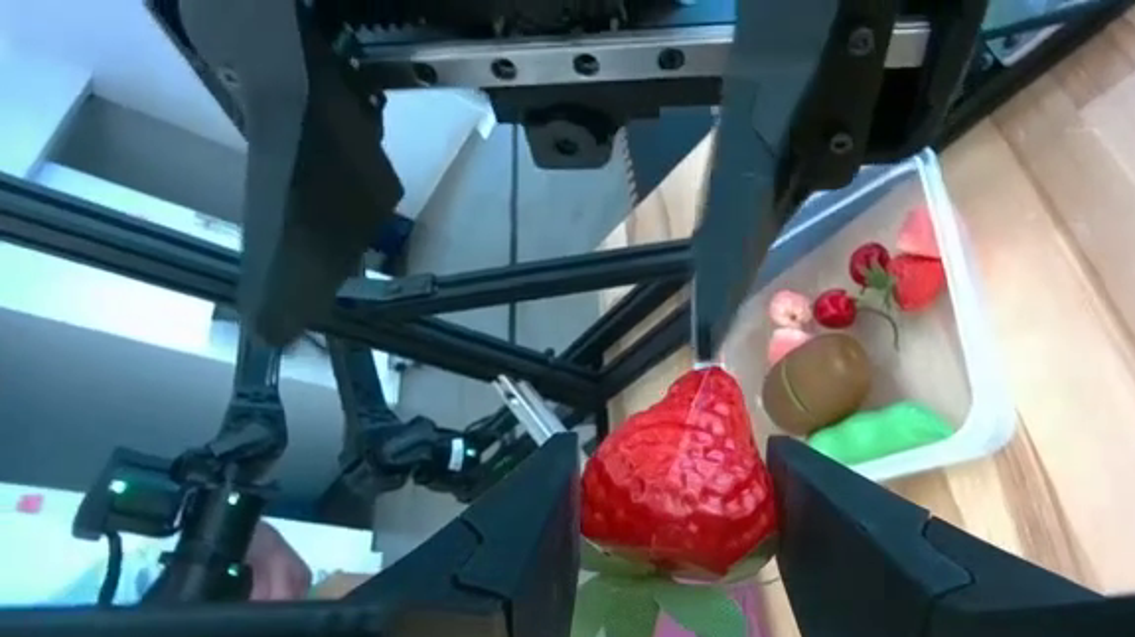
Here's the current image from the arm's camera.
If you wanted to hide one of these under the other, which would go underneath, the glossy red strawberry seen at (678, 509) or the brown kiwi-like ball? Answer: The glossy red strawberry
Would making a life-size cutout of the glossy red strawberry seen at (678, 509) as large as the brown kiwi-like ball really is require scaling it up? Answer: Yes
